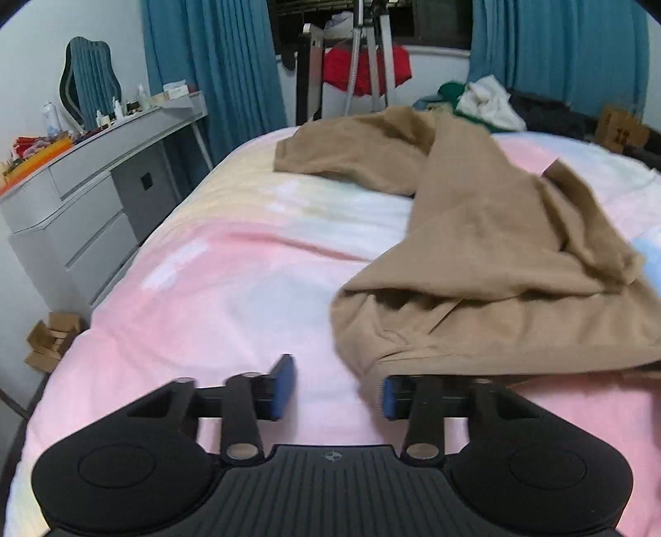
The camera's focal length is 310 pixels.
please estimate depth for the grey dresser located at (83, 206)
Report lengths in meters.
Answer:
0.788 m.
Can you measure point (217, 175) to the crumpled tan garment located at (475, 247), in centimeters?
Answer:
It comes to 42.4 cm.
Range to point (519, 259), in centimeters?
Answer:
Roughly 18.2 cm from the viewpoint.
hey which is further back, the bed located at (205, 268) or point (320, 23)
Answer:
Point (320, 23) is deeper.
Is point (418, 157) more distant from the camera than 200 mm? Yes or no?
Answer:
Yes
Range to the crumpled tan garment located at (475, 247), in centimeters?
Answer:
Maybe 18.9 cm.
